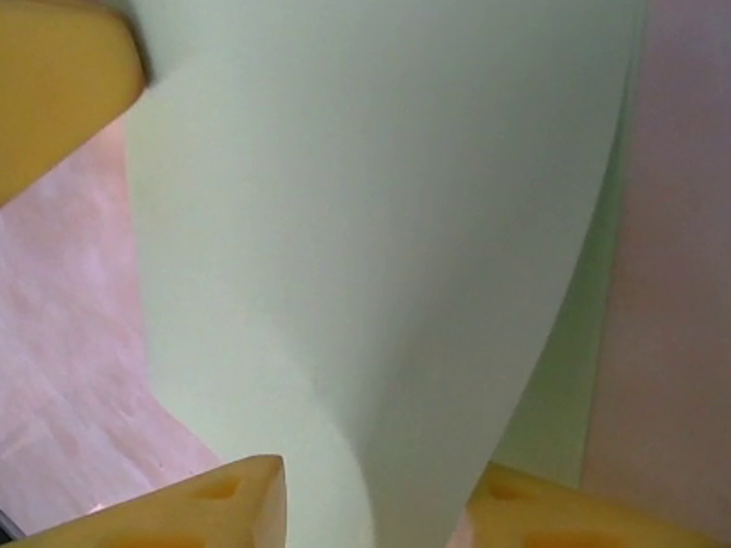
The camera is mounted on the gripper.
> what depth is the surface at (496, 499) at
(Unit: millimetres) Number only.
78
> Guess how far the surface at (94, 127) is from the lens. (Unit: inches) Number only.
4.4
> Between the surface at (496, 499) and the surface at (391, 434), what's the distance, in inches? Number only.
1.4
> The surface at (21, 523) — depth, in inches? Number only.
13.3
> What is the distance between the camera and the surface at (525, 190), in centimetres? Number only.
7.8
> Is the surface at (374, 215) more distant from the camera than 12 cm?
no
